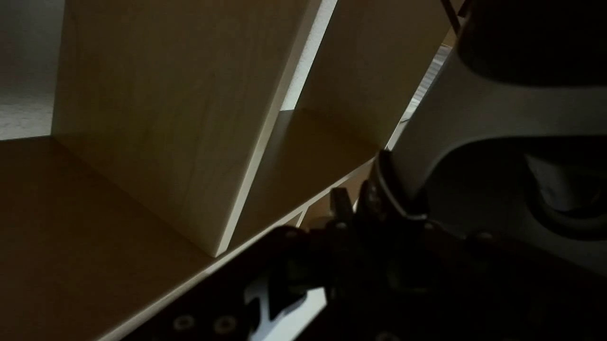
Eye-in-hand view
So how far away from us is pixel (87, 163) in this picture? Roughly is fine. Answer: 32 cm from the camera.
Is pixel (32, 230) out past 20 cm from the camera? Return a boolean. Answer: true
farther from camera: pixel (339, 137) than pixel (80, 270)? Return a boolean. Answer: true
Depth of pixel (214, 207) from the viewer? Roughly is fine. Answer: The camera is 27 cm from pixel (214, 207).
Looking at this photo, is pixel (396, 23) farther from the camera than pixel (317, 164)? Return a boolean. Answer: true
